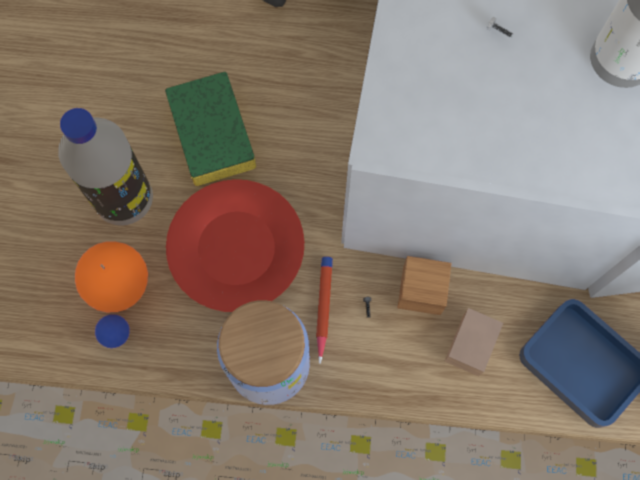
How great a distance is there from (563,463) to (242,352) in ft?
3.834

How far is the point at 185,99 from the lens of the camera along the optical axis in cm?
95.8

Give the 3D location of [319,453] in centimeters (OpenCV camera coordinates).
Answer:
(-0.1, 43.3, 174.5)

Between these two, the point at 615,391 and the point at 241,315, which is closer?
the point at 241,315

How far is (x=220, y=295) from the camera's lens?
913 mm

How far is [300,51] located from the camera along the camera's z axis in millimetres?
1013

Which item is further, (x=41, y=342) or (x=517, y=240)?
(x=41, y=342)

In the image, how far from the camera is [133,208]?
0.916 meters

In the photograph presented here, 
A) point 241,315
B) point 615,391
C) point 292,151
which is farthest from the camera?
point 292,151

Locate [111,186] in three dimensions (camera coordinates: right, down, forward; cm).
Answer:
(-20.4, -5.2, 84.2)

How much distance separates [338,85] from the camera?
1.000 m

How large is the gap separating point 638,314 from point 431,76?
0.371m

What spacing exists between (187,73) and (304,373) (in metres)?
0.389

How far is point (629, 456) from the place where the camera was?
5.725 ft

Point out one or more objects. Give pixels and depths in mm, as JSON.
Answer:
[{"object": "ball", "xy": [112, 331], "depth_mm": 878}, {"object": "marker", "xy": [324, 304], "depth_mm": 910}]

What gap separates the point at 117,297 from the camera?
34.14 inches

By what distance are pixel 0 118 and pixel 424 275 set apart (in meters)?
0.515

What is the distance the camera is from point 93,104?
99.1 centimetres
